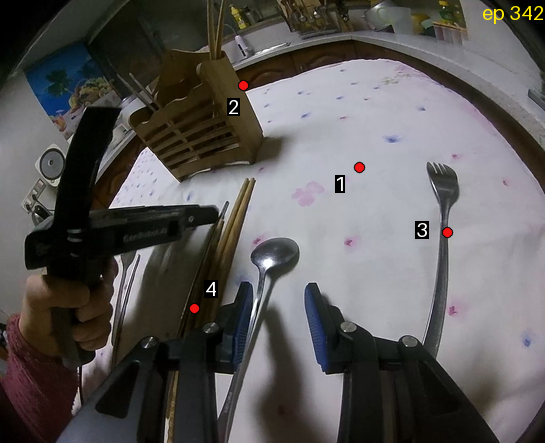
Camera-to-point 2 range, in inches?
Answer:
Its depth is about 39.1 inches.
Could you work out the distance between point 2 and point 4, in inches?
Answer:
Somewhere around 49.4 inches.
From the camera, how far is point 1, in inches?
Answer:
The depth is 6.9 inches.
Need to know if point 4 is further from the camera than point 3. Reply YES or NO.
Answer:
YES
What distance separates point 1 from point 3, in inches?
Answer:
My estimate is 3.9 inches.
